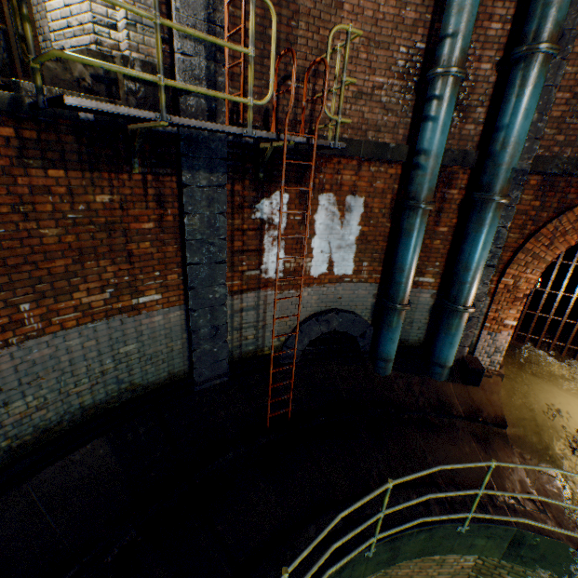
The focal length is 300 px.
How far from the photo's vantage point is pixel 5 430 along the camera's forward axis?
3604 mm

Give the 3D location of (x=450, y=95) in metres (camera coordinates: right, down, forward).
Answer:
(2.55, -3.06, 4.70)

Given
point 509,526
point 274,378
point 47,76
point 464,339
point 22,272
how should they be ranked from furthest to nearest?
point 464,339
point 274,378
point 509,526
point 47,76
point 22,272

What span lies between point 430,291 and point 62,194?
21.7 feet

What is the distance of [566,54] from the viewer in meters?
4.73

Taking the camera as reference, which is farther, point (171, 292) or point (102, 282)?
point (171, 292)

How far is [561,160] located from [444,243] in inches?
89.5

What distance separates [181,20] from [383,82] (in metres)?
3.25

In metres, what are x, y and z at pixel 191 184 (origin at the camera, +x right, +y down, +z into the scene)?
(-1.38, -1.47, 4.22)

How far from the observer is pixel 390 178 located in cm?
567

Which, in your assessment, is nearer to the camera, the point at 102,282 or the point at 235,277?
the point at 102,282

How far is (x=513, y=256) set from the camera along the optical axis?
596 centimetres

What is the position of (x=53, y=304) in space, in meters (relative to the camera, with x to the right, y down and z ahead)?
(-2.89, 0.20, 3.67)

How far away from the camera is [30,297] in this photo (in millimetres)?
3463

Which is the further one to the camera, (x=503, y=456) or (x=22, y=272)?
(x=503, y=456)

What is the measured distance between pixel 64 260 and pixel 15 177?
3.19ft

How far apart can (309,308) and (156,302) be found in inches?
119

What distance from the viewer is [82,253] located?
3.75 m

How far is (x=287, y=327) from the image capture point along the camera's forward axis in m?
6.30

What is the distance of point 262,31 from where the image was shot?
13.8 ft

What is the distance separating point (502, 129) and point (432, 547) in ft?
21.5

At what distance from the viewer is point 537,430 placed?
19.4 ft

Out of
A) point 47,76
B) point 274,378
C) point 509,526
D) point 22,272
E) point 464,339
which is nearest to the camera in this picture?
point 22,272
